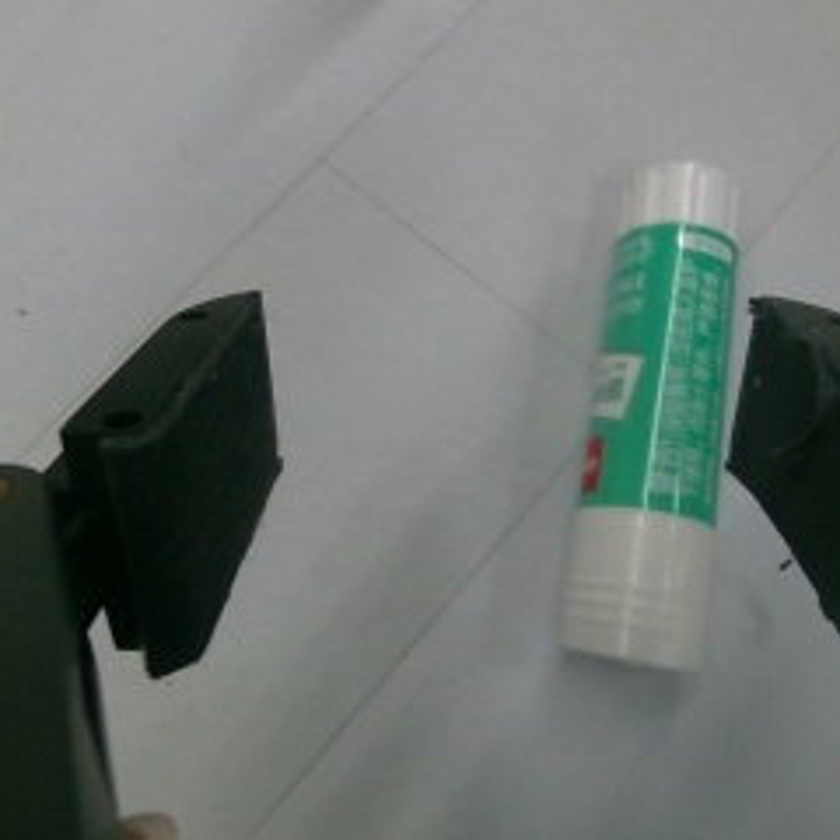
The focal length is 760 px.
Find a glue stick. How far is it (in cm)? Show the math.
Pixel: (652, 421)
Endpoints: (628, 661), (691, 161)
Size in the image = √((691 - 628)² + (661 - 161)²) = 504 px
True size ≈ 9.5 cm
Depth = focal length × true size / size in the image = 760 × 9.5 / 504 = 14.3 cm
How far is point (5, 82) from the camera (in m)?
0.198
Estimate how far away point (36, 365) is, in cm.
17.4
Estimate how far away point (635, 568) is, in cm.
13.0
